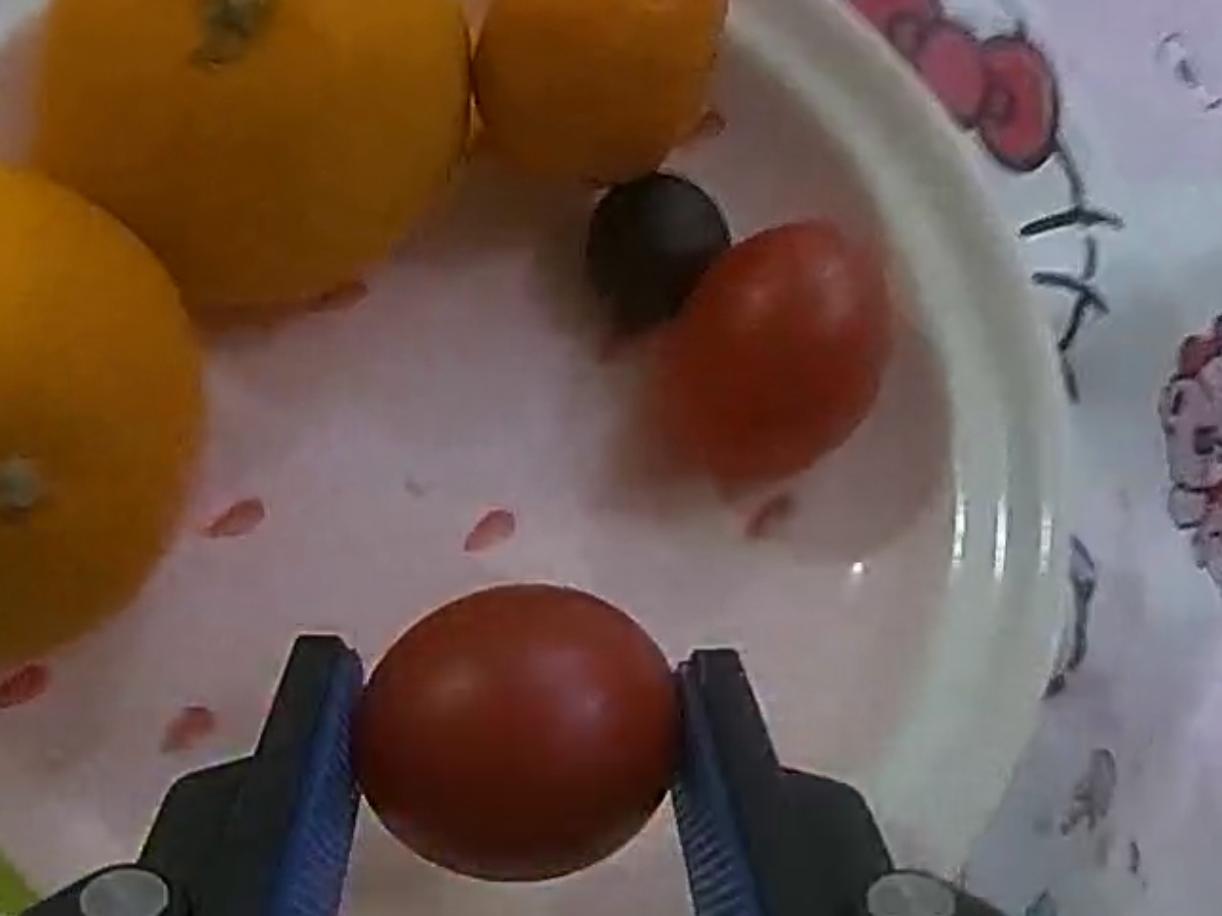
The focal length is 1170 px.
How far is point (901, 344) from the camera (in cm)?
17.5
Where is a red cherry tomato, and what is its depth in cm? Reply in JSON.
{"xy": [776, 344], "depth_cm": 15.8}
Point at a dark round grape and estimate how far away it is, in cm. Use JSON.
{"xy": [652, 248], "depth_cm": 17.5}
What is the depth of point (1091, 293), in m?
0.182
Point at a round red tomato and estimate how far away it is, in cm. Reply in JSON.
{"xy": [514, 725], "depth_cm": 10.3}
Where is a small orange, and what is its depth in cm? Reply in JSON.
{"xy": [601, 37], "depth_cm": 15.7}
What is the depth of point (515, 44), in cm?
15.8
